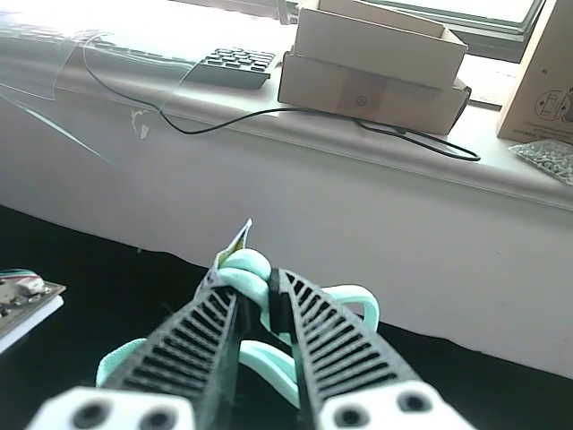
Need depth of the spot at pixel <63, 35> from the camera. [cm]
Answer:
around 46.9 centimetres
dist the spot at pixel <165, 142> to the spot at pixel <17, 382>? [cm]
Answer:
around 32.6 centimetres
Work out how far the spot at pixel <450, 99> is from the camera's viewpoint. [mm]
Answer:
around 395 millimetres
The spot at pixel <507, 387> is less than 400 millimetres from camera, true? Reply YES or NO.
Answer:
NO
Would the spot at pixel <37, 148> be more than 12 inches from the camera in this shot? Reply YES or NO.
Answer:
YES
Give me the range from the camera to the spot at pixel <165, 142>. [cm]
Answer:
around 52.0 centimetres
